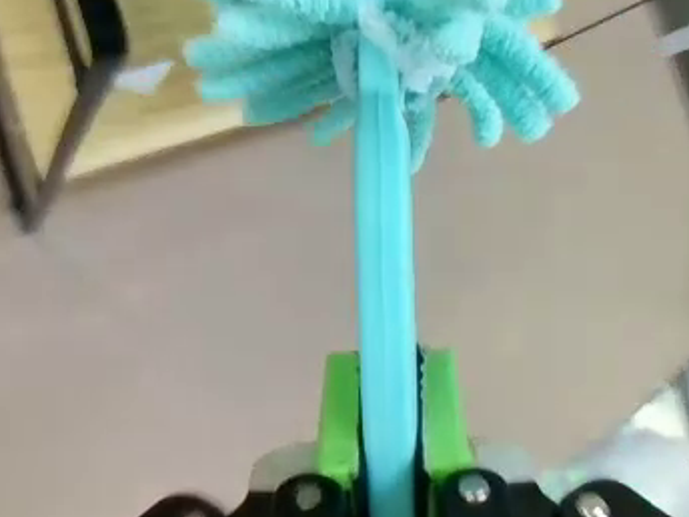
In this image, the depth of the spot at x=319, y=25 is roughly 119 mm.
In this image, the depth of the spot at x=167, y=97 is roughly 366 mm.
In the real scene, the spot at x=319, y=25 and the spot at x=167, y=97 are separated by 265 mm, point to point.
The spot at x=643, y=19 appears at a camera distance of 833 mm.
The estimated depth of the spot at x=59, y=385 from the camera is 485 mm.
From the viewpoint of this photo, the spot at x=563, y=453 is 687 mm away.
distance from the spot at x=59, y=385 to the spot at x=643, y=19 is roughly 788 mm
